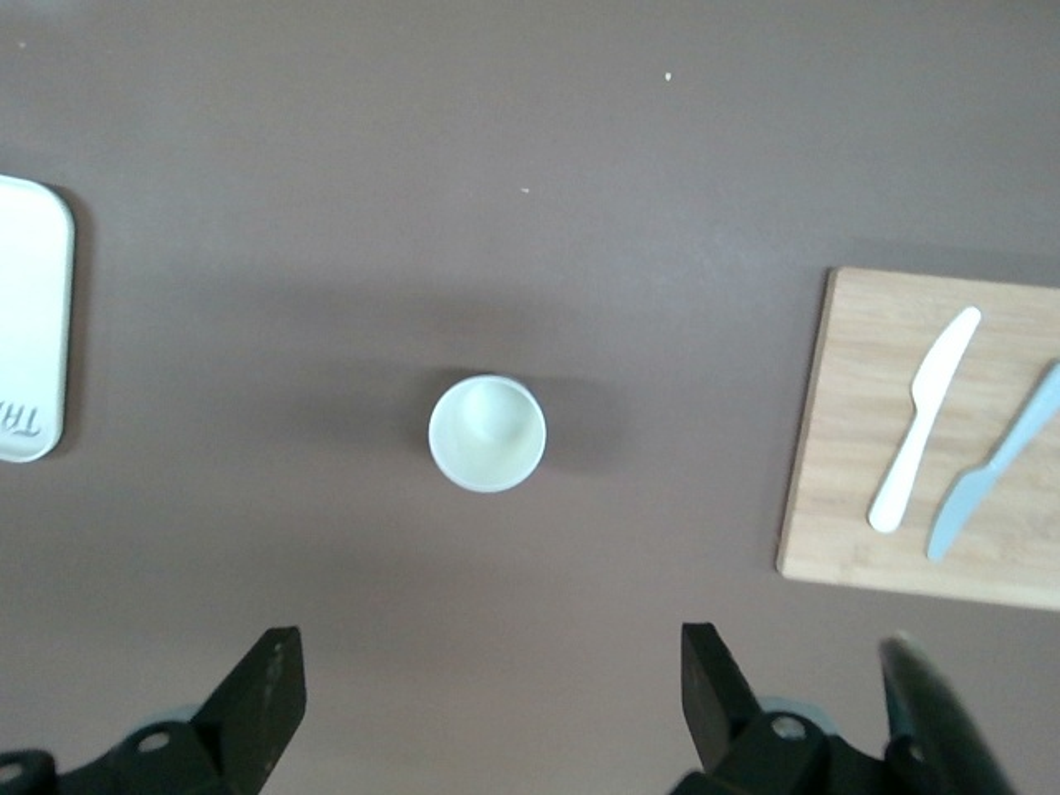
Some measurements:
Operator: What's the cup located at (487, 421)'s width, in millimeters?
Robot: 84 mm.
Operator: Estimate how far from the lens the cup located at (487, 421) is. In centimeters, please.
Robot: 49.1 cm.
